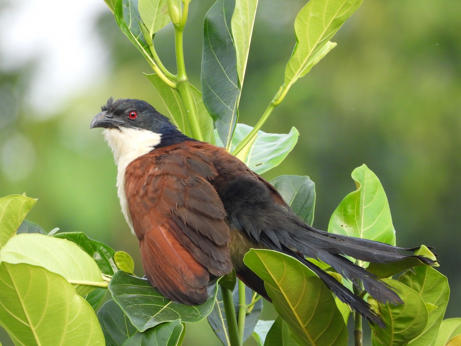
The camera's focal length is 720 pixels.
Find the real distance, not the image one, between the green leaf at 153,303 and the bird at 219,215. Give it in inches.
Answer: 5.3
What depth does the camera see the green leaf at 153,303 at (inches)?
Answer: 26.7
